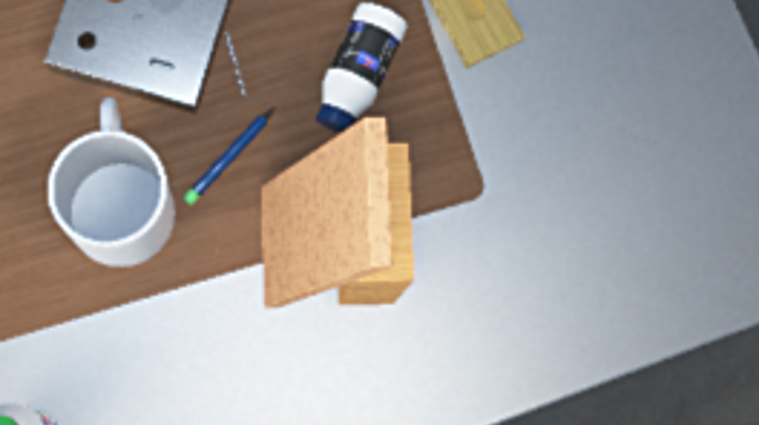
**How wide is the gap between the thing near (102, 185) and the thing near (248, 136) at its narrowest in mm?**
8

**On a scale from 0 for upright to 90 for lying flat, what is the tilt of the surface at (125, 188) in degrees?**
90

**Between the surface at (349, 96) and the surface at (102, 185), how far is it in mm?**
210

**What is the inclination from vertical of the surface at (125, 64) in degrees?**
89

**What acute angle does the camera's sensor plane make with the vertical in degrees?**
79

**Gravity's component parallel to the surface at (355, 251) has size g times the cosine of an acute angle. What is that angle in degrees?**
17

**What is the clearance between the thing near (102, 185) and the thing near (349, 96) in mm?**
129

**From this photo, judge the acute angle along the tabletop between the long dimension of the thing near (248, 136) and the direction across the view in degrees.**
49

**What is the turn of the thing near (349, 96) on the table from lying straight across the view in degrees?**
66

